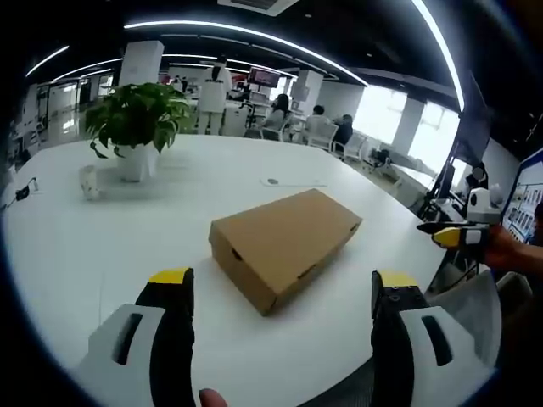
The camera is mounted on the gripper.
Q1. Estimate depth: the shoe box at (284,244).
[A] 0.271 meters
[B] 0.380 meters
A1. [A]

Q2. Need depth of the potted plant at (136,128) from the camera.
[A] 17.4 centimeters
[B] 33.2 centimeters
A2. [B]

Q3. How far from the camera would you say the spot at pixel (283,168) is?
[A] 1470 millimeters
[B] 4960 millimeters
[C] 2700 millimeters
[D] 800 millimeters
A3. [D]

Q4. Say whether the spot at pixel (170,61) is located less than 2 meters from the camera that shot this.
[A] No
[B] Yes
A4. [A]

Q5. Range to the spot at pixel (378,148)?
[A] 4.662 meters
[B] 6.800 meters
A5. [A]

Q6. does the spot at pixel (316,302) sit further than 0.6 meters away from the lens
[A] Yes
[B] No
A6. [B]

